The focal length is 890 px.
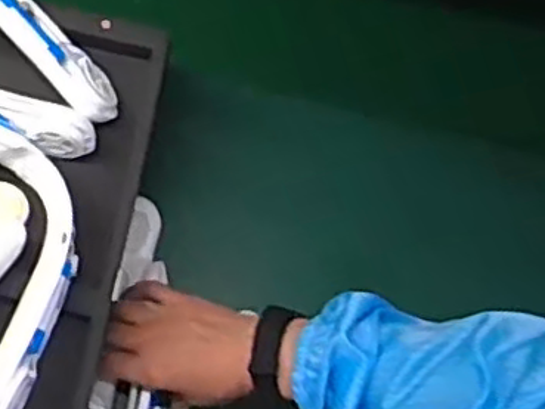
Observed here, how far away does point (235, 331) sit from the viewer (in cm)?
67.0

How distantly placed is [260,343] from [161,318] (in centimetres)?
9.5

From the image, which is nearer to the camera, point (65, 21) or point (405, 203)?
point (65, 21)

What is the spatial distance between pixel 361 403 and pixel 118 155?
24.5 cm

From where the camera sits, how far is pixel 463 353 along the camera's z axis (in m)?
0.551

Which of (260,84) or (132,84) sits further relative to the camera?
(260,84)

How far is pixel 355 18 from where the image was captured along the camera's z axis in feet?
2.955

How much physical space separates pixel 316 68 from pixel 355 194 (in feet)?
0.496

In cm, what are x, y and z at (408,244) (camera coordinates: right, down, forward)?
(14.4, 4.2, 101.1)

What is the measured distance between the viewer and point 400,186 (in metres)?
0.980

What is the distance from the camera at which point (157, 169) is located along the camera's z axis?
1.145 metres

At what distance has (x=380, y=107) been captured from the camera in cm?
93.5

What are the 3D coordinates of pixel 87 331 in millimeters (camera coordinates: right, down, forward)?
(-133, 91, 633)

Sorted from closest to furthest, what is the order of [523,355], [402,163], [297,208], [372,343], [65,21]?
1. [523,355]
2. [372,343]
3. [65,21]
4. [402,163]
5. [297,208]

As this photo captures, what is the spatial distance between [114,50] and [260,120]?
379 mm

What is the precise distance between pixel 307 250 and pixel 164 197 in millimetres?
204

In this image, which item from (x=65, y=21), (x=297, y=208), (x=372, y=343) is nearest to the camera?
(x=372, y=343)

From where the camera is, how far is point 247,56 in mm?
1014

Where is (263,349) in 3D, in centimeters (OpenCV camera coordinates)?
(-0.8, 10.0, 63.6)

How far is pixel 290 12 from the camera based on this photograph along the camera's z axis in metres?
0.959

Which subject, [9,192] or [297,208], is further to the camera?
[297,208]

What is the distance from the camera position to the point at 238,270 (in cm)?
114.4

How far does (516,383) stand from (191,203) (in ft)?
2.221
